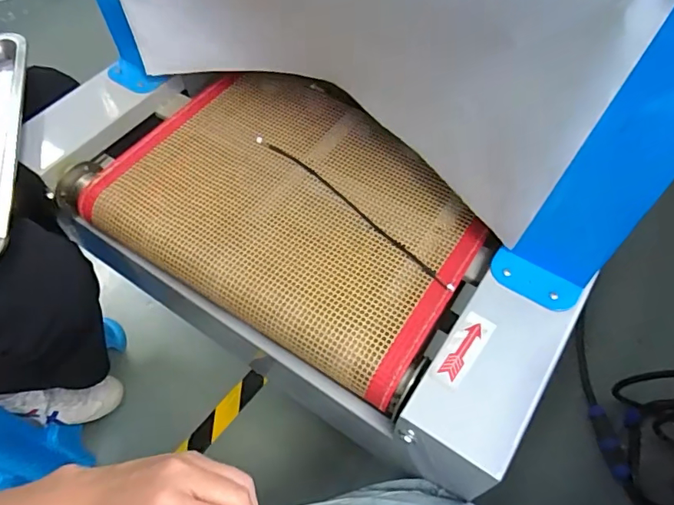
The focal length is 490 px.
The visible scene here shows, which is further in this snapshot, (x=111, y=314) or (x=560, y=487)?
(x=111, y=314)

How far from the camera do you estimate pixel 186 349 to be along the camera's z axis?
1032 millimetres

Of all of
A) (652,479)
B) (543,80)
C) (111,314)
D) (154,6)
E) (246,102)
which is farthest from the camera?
(111,314)

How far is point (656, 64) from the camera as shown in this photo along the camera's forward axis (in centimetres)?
27.9

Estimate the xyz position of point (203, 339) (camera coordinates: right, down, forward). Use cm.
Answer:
(-28.0, 18.3, 103.1)

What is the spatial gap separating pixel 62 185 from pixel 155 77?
169 millimetres

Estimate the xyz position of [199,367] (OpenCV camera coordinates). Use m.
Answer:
(-0.285, 0.237, 1.012)

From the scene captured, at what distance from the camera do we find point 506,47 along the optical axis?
347mm

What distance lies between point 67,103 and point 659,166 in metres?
0.62

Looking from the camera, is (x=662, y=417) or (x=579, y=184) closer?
(x=579, y=184)

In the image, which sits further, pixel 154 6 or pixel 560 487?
pixel 560 487

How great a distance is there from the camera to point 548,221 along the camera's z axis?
15.79 inches

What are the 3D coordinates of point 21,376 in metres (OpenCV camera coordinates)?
(-0.422, 0.166, 0.654)

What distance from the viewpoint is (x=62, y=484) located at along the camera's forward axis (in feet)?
0.97

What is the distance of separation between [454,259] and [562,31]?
0.720 feet

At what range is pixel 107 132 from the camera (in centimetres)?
56.1

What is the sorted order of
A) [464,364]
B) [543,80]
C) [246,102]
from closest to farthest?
[543,80] < [464,364] < [246,102]

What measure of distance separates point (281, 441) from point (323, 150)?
616mm

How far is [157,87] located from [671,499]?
3.373 feet

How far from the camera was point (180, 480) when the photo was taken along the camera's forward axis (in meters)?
0.28

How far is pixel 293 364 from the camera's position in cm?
47.6

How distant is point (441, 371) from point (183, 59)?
1.445 ft

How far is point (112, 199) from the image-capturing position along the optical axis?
1.716 ft
